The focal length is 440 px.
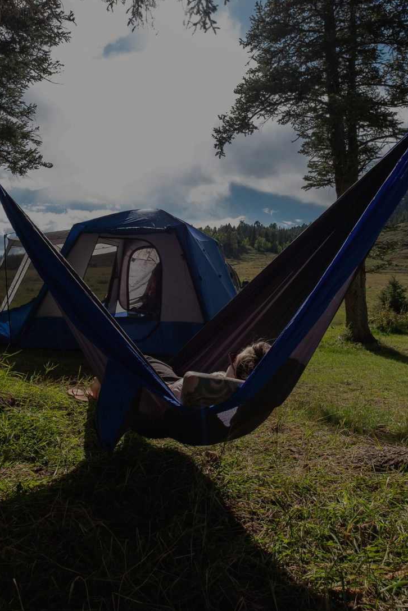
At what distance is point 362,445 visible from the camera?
2.39 meters

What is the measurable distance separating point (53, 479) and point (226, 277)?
159 inches

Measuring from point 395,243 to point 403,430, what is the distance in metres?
4.54

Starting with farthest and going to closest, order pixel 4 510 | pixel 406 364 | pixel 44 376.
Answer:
pixel 406 364 → pixel 44 376 → pixel 4 510

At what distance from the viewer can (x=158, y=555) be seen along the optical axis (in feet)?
4.78

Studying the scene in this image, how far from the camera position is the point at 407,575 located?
138cm

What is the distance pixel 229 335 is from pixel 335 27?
5.84 m

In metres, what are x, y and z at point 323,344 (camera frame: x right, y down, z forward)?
(1.76, 0.51, 6.69)

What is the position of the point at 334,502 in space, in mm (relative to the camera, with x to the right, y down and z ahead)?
(456, 674, 1684)

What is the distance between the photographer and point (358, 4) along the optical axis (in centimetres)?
590

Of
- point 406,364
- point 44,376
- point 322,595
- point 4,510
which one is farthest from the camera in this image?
point 406,364

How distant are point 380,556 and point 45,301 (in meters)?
4.02

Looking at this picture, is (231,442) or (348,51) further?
(348,51)

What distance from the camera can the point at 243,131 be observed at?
253 inches

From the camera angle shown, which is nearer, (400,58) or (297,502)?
(297,502)

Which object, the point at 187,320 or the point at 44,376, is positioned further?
the point at 187,320

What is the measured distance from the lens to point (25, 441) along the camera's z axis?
81.2 inches

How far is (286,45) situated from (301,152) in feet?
5.39

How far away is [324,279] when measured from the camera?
1.50 meters

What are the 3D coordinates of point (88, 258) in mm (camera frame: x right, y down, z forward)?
(-1308, -555, 4877)

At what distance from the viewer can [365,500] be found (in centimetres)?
165

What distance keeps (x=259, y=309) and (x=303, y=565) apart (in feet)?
4.15

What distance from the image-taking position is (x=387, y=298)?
11.0 metres
